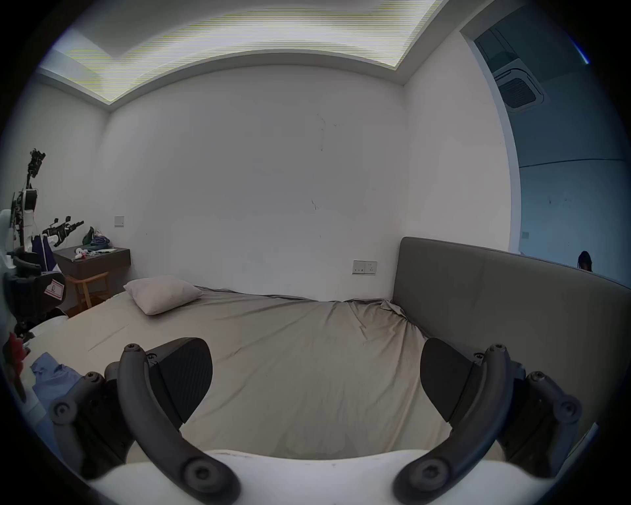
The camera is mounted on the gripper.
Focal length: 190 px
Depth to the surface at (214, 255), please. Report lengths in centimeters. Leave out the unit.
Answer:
119.9
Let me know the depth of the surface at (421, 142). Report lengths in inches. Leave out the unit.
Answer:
40.2
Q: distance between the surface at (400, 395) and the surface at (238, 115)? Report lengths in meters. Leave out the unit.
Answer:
1.793
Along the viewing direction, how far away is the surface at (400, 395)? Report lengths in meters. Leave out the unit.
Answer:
0.458
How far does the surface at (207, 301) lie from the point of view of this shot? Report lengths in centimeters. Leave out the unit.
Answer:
103.3
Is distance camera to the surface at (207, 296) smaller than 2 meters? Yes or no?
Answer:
Yes.
